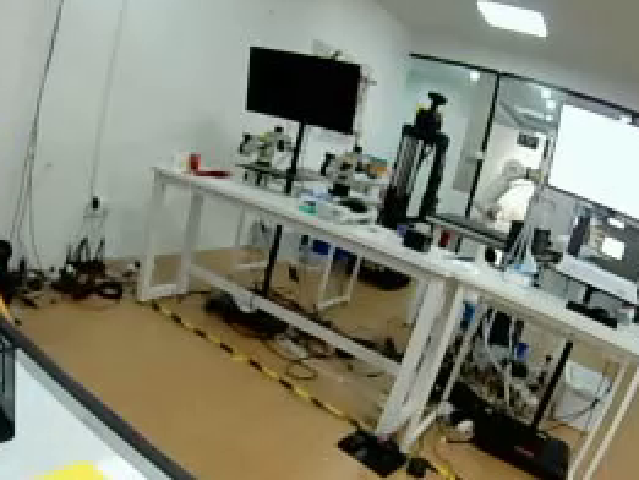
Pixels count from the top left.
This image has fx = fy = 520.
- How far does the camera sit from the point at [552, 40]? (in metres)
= 4.510
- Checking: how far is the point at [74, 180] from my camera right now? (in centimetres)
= 270.7
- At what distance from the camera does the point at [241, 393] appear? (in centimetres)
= 206.0
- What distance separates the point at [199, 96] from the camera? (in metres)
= 3.369
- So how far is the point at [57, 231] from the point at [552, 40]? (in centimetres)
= 467.2
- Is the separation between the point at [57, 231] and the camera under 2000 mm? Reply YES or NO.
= NO
